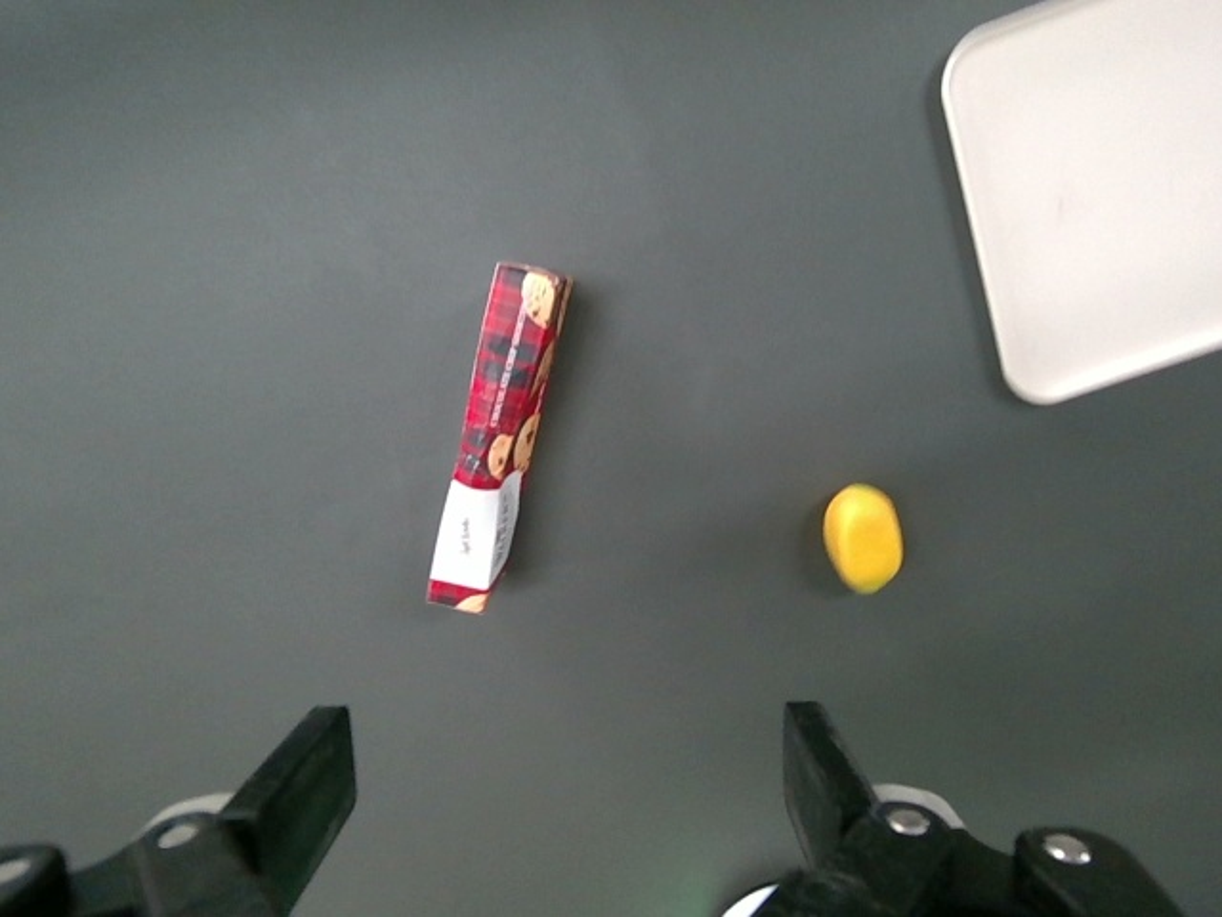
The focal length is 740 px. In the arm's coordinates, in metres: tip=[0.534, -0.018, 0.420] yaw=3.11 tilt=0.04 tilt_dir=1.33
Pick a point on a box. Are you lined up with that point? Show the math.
Box: pixel (495, 436)
Where the gripper would land: (602, 424)
Offset right in the picture ~ -0.067 m
Offset up in the picture ~ 0.007 m
Picture right, in the arm's axes = (cos(yaw), sin(yaw)) = (cos(3.11), sin(3.11)) = (-1.000, 0.032)
Picture up, in the arm's axes = (-sin(yaw), cos(yaw)) = (-0.032, -1.000)
Move = offset right * picture right + offset up * picture up = -0.067 * (-1.000, 0.032) + 0.007 * (-0.032, -1.000) = (0.067, -0.009) m
New position = tip + move = (0.534, -0.018) + (0.067, -0.009) = (0.601, -0.027) m
Length of the move = sqrt(0.067**2 + (-0.009)**2) = 0.068 m
Lined up (within 0.02 m)? 0.068 >= 0.02, so no
